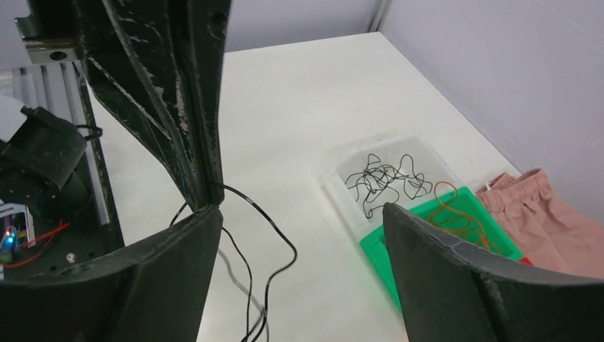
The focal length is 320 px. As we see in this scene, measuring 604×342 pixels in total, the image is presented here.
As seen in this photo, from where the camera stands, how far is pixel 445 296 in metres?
0.08

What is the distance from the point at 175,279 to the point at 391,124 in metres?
0.61

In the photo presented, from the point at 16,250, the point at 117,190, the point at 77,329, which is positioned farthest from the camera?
the point at 117,190

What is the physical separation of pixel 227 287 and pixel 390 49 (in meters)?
0.70

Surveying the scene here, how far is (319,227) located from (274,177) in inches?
4.36

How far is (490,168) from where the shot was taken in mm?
625

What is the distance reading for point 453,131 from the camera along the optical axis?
67.2 cm

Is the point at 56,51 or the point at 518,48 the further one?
the point at 518,48

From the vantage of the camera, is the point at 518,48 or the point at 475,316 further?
the point at 518,48

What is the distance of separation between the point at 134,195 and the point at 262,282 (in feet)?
0.74

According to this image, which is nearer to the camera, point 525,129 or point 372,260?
point 372,260

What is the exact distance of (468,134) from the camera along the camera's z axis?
67.4 centimetres

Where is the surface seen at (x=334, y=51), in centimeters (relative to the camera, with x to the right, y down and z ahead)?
(7.9, -28.7, 76.6)

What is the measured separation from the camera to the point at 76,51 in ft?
0.46

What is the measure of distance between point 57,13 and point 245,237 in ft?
1.17

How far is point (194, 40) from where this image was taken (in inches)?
4.59

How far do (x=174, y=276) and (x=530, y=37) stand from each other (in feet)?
2.34

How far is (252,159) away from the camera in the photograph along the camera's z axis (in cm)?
53.4

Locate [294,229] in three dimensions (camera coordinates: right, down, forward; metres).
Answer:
(-0.011, 0.087, 0.471)

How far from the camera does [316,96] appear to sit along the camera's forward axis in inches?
25.91

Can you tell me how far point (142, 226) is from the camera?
43.5 cm

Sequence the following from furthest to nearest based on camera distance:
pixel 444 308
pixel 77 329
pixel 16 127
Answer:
1. pixel 16 127
2. pixel 444 308
3. pixel 77 329

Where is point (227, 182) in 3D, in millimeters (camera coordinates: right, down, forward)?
(-117, 18, 498)
